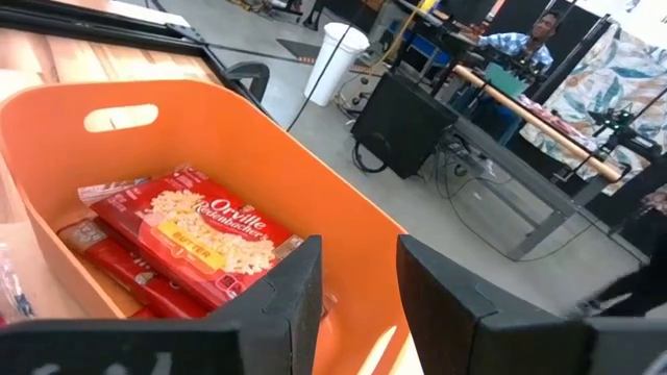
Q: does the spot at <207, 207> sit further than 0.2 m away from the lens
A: Yes
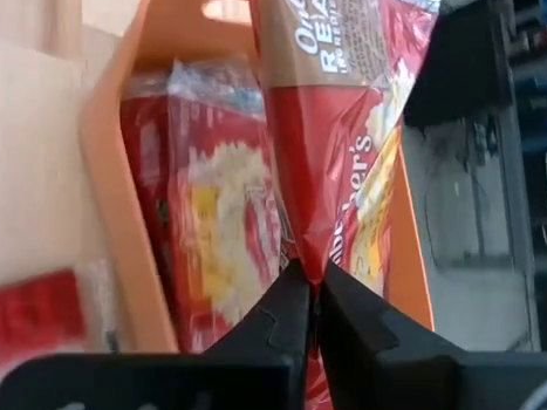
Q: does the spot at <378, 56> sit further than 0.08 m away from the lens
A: Yes
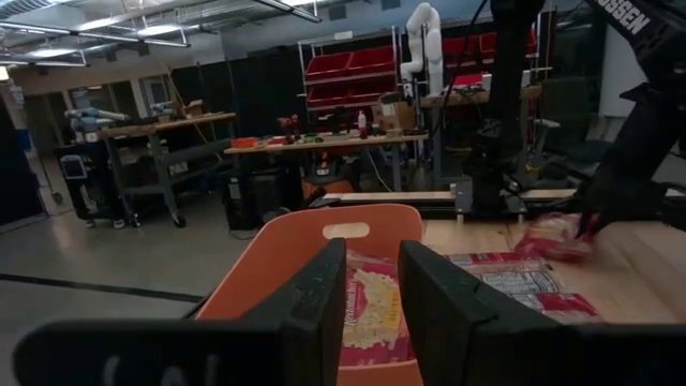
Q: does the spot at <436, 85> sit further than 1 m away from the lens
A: Yes
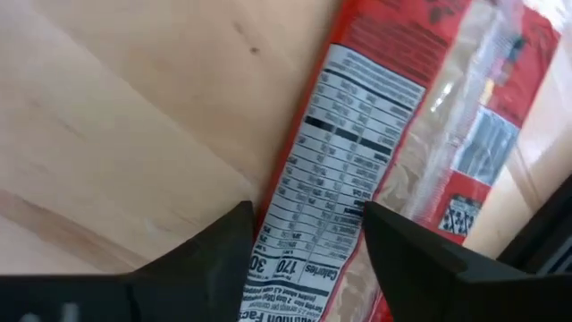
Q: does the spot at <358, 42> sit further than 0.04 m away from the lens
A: Yes
